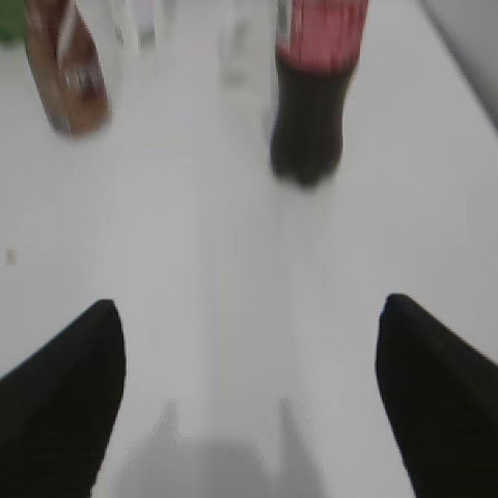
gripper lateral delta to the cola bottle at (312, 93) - 0.047 m to the right
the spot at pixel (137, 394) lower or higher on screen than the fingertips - lower
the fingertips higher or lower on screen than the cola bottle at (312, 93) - lower
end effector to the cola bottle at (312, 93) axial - 0.267 m
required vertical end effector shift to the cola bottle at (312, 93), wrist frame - 0.012 m up
